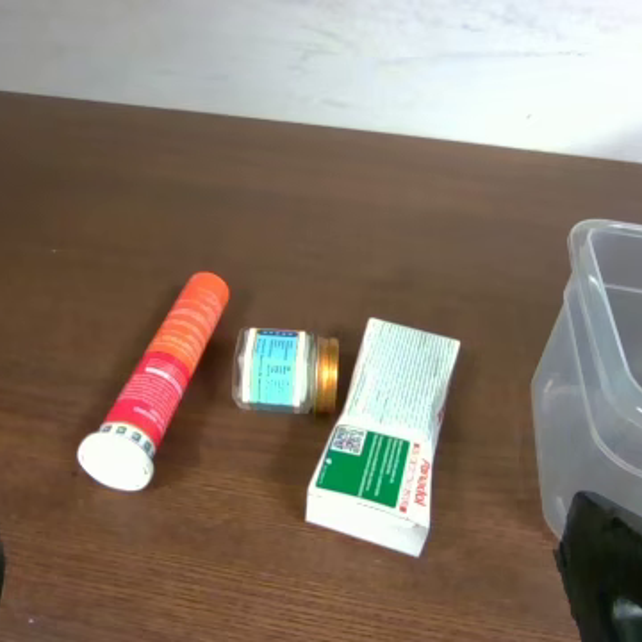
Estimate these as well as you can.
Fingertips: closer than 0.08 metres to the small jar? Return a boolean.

False

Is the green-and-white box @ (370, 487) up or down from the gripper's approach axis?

Down

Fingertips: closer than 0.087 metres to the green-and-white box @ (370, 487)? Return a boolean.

False

